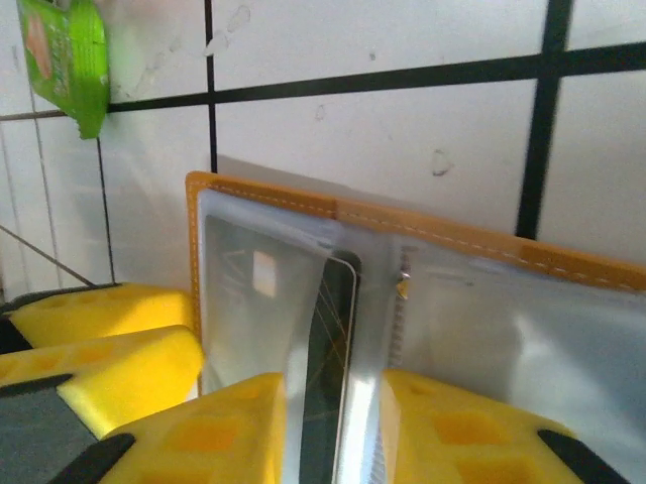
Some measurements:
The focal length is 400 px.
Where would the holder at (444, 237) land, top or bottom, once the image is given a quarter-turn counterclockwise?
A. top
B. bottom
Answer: A.
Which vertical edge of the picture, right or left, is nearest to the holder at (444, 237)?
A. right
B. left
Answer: A.
